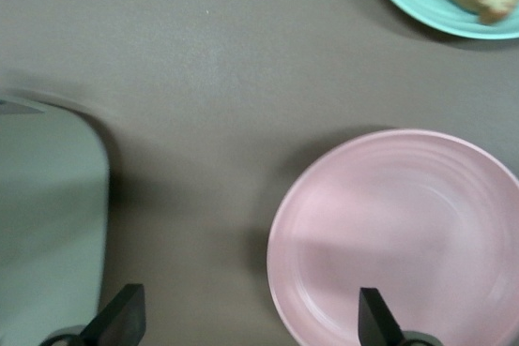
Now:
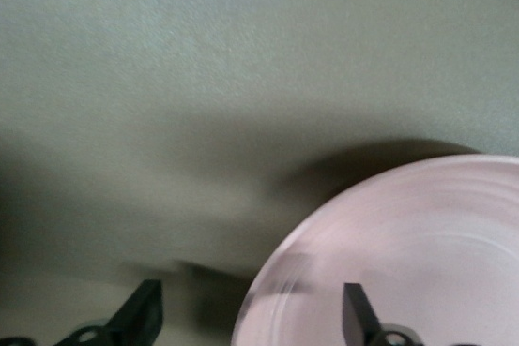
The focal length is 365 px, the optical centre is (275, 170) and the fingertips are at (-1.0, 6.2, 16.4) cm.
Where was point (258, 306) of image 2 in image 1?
[277, 249]
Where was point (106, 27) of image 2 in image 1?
[189, 75]
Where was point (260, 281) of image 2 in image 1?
[274, 232]
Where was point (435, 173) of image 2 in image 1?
[373, 144]
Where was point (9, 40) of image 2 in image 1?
[137, 86]
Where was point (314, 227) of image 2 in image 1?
[302, 191]
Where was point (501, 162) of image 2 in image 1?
[414, 134]
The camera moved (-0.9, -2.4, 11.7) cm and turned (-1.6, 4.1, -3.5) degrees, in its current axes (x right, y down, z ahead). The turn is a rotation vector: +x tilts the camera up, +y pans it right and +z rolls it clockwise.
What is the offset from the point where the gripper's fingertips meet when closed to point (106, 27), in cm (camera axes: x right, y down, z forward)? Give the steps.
Same point in image 1: (189, 75)
Lens distortion: small
Corrected for the turn = (189, 75) rotated by (1.6, -4.1, 3.5) degrees = (167, 56)
Parallax in x = 167 - 106 = 61 px
Pixels from centre = 167 - 275 = -108 px
Depth = (focal length * move right - pixels from centre * move ahead) / parallax = (365 * (-0.9) - (-108) * 11.7) / 61 = (-328.5 - (-1263.6)) / 61 = 935.1 / 61 = 15.3 cm
Right of the camera = (x - centre x) * depth / focal length = (106 - 275) * 15.3 / 365 = -7.1 cm
Down from the camera = (y - centre y) * depth / focal length = (27 - 170) * 15.3 / 365 = -6.0 cm
From the fingertips = (right, down, depth) - fingertips = (-7.1, -6.0, 15.3) - (-1.0, 6.2, 16.4) = (-6.1, -12.2, -1.1) cm
Is that point where the fingertips would close? no
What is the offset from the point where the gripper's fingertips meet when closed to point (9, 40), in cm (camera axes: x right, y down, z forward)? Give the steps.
Same point in image 1: (137, 86)
Lens distortion: small
Corrected for the turn = (137, 86) rotated by (1.6, -4.1, 3.5) degrees = (111, 63)
Parallax in x = 111 - 9 = 102 px
Pixels from centre = 111 - 275 = -164 px
Depth = (focal length * move right - pixels from centre * move ahead) / parallax = (365 * (-0.9) - (-164) * 11.7) / 102 = (-328.5 - (-1918.8)) / 102 = 1590.3 / 102 = 15.6 cm
Right of the camera = (x - centre x) * depth / focal length = (9 - 275) * 15.6 / 365 = -11.4 cm
Down from the camera = (y - centre y) * depth / focal length = (40 - 170) * 15.6 / 365 = -5.6 cm
From the fingertips = (right, down, depth) - fingertips = (-11.4, -5.6, 15.6) - (-1.0, 6.2, 16.4) = (-10.4, -11.8, -0.8) cm
Is that point where the fingertips would close? no
